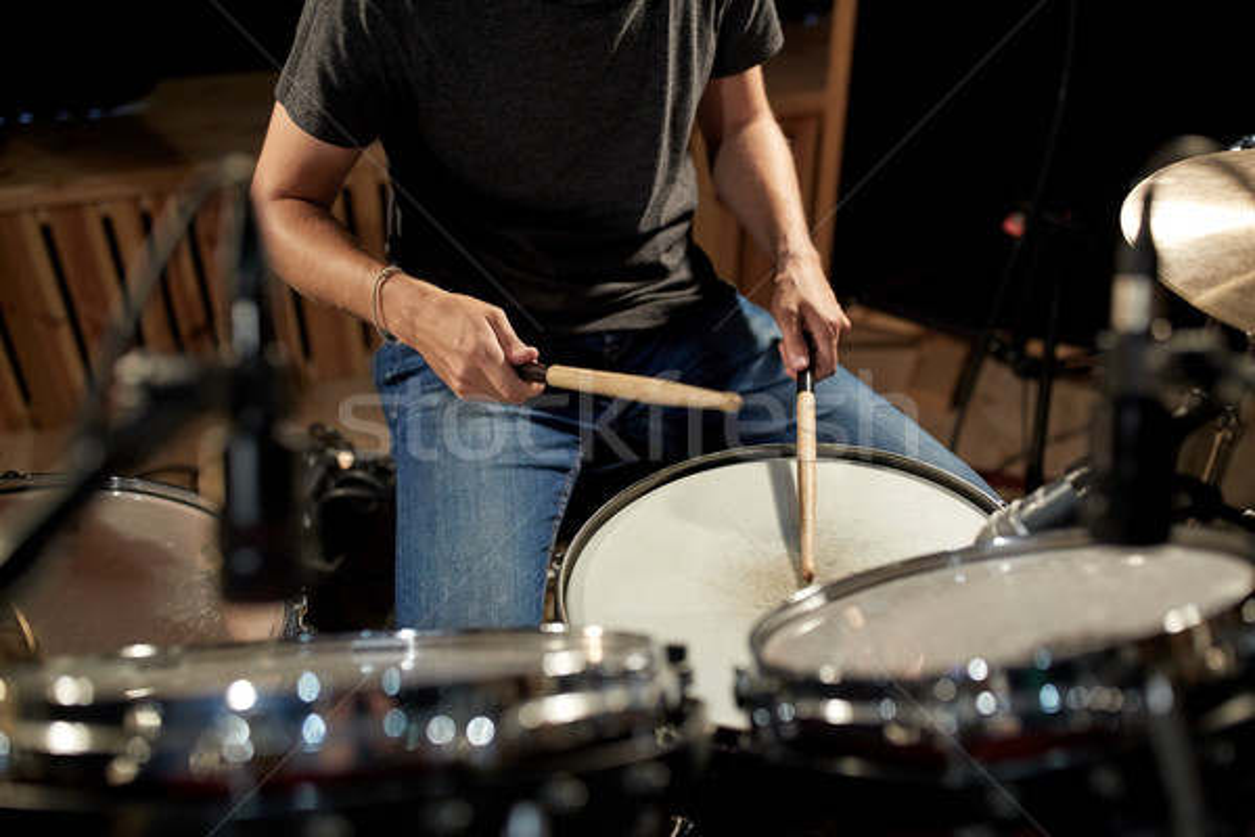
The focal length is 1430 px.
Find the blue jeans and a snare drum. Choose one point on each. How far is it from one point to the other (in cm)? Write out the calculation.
Blue jeans: pixel (584, 453), depth ~ 132.2 cm
Snare drum: pixel (749, 547), depth ~ 115.3 cm
Gap across the image ~ 15.6 cm
Depth gap = 132.2 - 115.3 = 16.9 cm
Total distance = sqrt(gap across the image**2 + depth gap**2) = sqrt(15.6**2 + 16.9**2) = 23.0 cm
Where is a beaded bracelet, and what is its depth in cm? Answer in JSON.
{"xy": [379, 306], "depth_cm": 126.1}
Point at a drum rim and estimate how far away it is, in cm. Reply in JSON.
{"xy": [751, 455], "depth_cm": 123.7}
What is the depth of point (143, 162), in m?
1.820
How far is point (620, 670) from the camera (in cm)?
85.9
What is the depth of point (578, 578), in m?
1.101
